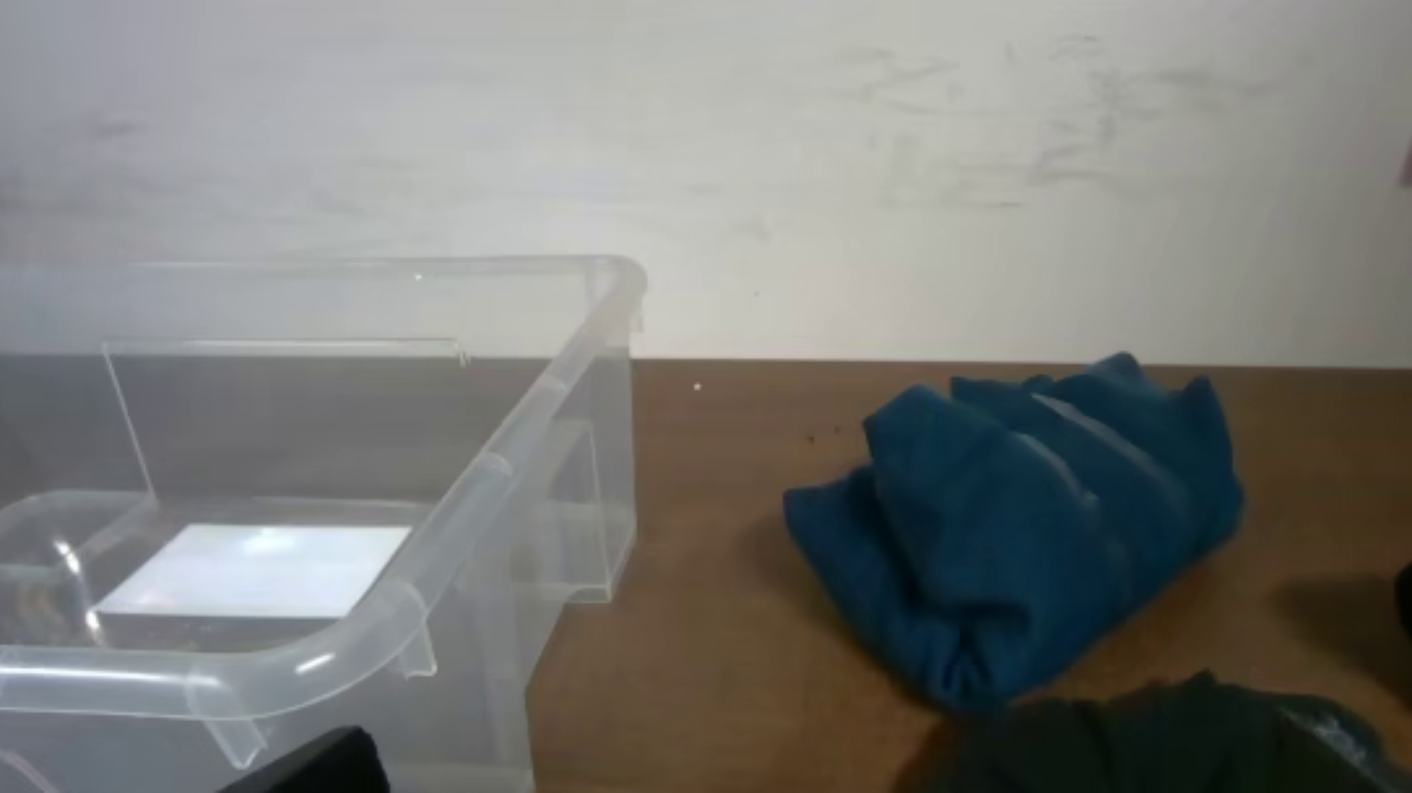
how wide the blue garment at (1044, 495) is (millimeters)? 114 mm
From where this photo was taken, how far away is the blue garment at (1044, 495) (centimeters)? 30.7 cm
